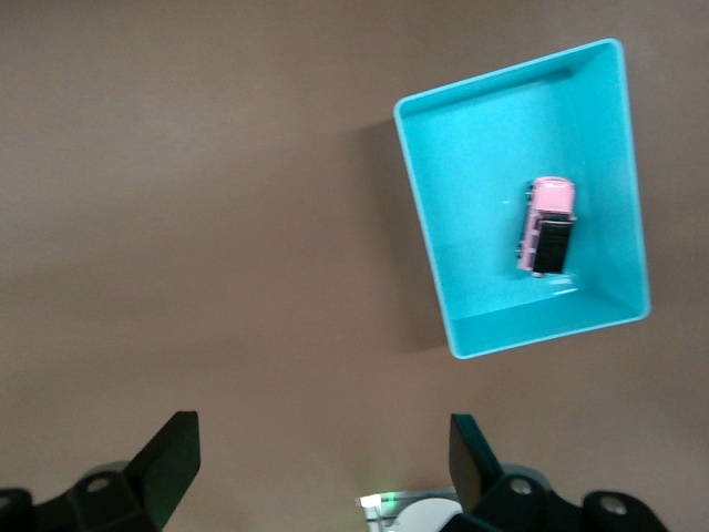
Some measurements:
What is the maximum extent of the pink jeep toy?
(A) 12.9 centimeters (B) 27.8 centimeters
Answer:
(A) 12.9 centimeters
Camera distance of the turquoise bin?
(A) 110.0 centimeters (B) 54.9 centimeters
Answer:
(B) 54.9 centimeters
